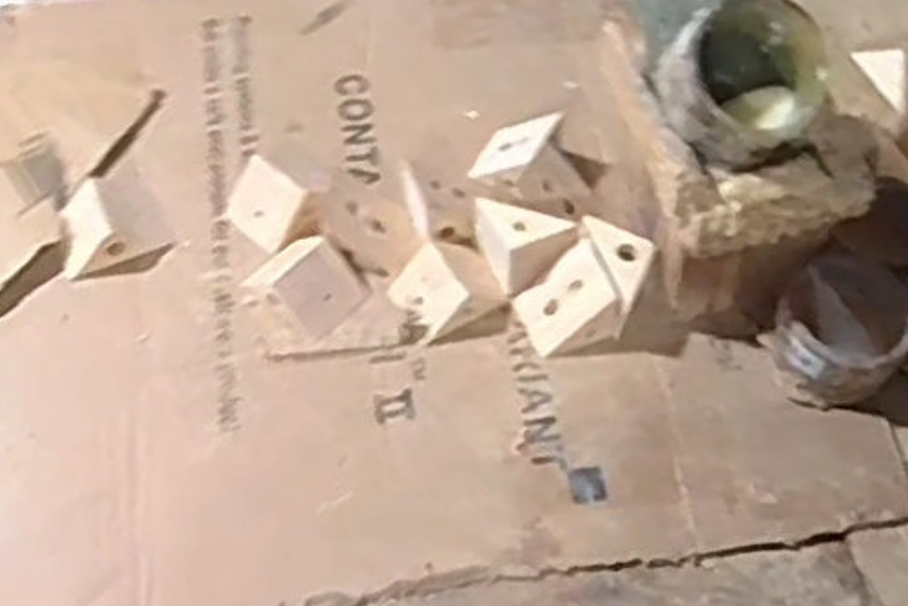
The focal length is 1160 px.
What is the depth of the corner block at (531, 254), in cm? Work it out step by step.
Opposite edges: (475, 236), (576, 236)
Real size ~ 6.8 cm
Apparent size = 576 - 475 = 101 px
Distance = focal length * real size / apparent size = 1160 * 6.8 / 101 = 78.1 cm
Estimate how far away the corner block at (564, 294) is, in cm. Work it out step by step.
Opposite edges: (522, 330), (609, 278)
Real size ~ 6.6 cm
Apparent size = sqrt((609 - 522)**2 + (330 - 278)**2) = 101 px
Distance = focal length * real size / apparent size = 1160 * 6.6 / 101 = 75.8 cm
